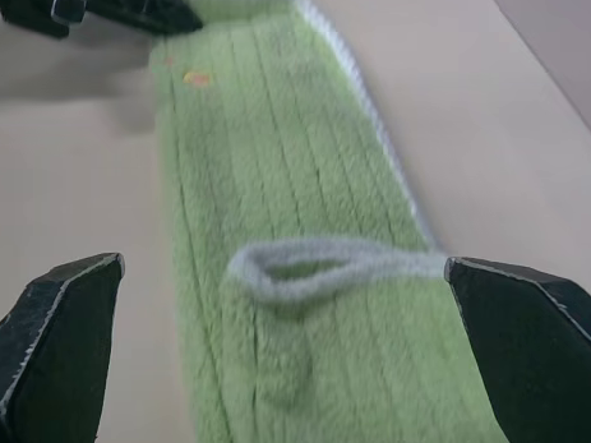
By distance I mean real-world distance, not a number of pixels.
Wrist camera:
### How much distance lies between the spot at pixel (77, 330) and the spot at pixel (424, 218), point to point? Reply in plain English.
Somewhere around 0.182 m.

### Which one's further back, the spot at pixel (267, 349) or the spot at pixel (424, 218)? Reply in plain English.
The spot at pixel (424, 218) sits farther back.

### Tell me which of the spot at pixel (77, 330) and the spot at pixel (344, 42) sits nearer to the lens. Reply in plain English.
The spot at pixel (77, 330), I think.

